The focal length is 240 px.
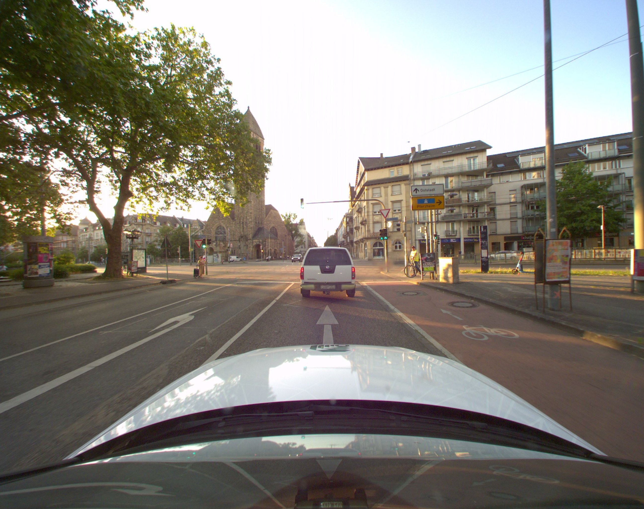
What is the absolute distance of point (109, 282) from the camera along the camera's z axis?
16125 millimetres

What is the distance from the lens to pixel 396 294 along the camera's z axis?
28.2 ft

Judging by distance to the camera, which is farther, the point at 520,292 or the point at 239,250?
the point at 239,250

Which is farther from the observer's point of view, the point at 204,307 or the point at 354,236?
the point at 354,236

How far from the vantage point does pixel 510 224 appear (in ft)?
142

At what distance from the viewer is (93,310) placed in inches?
305

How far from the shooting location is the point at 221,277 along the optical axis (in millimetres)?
18134

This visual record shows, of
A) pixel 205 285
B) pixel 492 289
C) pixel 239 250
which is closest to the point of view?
pixel 492 289

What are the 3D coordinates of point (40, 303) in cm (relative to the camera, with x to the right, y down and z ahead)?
(-1130, 198, 953)

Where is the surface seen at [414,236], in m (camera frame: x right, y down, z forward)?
(16.71, -3.06, 45.80)

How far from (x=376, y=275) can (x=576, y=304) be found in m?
10.1

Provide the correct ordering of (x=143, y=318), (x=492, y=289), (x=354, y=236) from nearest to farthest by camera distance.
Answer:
(x=143, y=318) < (x=492, y=289) < (x=354, y=236)

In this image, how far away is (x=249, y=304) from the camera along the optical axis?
722 cm

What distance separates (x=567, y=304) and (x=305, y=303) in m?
6.31

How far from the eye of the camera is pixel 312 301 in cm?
760

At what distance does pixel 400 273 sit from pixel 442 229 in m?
33.1

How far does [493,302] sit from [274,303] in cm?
597

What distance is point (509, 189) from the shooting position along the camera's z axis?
43.2 metres

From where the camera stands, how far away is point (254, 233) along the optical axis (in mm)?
76729

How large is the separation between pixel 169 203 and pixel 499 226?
168 feet

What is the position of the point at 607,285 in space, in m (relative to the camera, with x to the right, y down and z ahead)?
(9.41, 1.08, 8.08)

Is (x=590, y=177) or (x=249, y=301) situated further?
(x=590, y=177)

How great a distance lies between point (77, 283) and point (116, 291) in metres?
5.89
